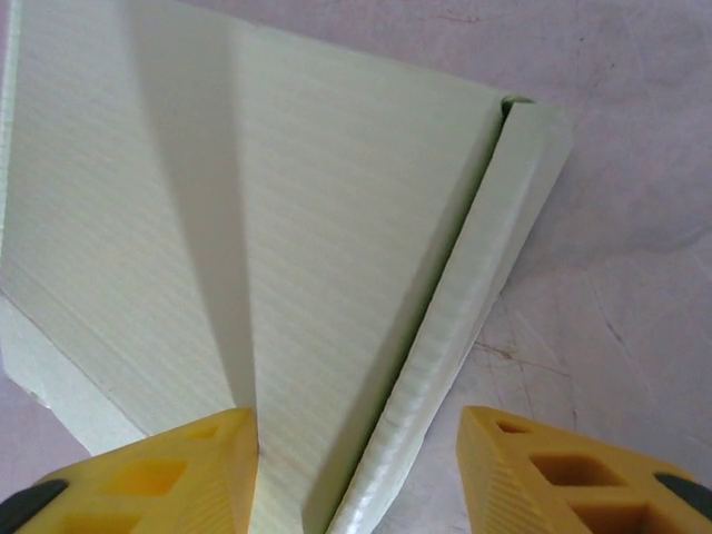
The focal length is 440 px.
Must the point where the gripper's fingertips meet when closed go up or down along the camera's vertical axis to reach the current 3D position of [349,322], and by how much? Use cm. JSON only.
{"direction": "up", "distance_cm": 2.6}

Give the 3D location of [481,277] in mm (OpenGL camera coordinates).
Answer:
(20, -1, -67)

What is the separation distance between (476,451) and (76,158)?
0.394 feet

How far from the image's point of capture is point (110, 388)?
0.116 m

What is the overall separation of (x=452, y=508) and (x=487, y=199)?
89 mm

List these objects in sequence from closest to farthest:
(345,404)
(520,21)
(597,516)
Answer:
(597,516)
(345,404)
(520,21)

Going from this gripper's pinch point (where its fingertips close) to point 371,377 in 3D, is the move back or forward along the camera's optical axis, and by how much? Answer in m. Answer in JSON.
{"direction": "back", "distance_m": 0.017}

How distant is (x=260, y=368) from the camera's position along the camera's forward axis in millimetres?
88

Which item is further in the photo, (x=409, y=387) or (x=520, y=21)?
(x=520, y=21)

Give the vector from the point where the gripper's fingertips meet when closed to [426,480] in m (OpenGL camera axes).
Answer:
(0.019, -0.022, -0.025)

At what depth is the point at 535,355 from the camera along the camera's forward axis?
102 millimetres

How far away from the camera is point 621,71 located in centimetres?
9.0

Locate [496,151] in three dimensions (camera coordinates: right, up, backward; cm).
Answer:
(2.1, 1.7, -6.3)

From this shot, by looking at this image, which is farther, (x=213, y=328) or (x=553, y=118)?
(x=213, y=328)

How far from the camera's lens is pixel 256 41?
8.3 centimetres

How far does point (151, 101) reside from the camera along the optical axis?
0.098 meters

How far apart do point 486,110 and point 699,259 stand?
58mm

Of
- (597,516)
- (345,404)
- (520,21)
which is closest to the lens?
(597,516)

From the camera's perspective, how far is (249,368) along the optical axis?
0.089 m

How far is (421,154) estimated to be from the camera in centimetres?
6.8

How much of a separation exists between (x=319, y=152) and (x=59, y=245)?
3.54 inches

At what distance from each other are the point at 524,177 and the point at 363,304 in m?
0.032

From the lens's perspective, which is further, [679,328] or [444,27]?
[444,27]

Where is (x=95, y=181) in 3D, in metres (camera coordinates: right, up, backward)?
(-0.066, 0.022, -0.112)

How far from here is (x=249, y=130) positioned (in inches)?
3.33

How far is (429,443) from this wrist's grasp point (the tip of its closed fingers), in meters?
0.033

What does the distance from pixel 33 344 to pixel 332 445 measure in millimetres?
112
